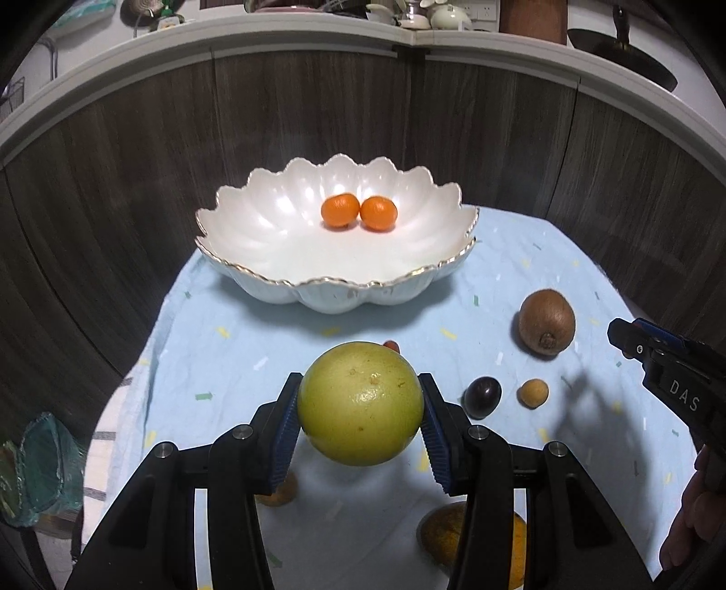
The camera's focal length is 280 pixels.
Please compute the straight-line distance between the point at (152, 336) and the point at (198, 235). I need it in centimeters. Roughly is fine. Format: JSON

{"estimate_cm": 30}

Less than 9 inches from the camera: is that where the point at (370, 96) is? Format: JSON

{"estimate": false}

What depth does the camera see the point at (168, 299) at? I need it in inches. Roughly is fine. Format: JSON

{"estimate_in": 9}

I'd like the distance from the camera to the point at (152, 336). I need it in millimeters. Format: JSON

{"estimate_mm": 205}

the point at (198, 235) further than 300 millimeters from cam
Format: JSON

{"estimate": true}

